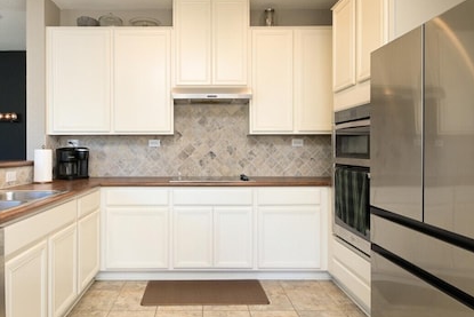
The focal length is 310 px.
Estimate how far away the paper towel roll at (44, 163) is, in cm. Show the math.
Opposite edges: (43, 148), (43, 183)
Real size ≈ 31.4 cm
Size in the image = 183 - 148 = 35 px
Depth = focal length · real size / size in the image = 310 · 31.4 / 35 = 278.1 cm
